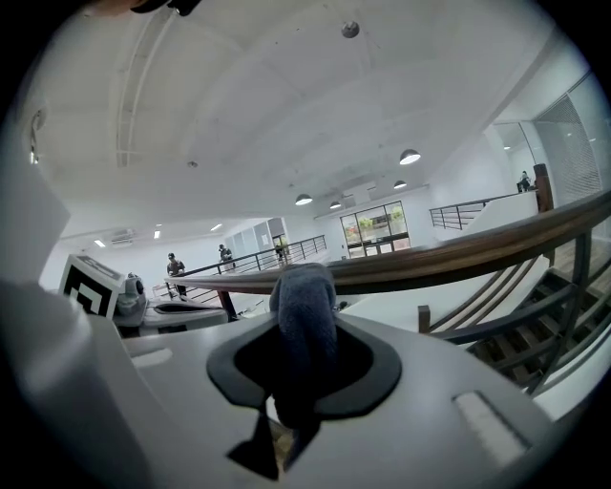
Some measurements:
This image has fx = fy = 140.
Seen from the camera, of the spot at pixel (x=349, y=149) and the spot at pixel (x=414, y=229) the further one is the spot at pixel (x=414, y=229).
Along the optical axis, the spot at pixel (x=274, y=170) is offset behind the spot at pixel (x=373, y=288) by 12.4 feet.
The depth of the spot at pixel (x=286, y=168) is 13.7 feet.
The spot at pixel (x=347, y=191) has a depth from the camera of 19.1 feet.
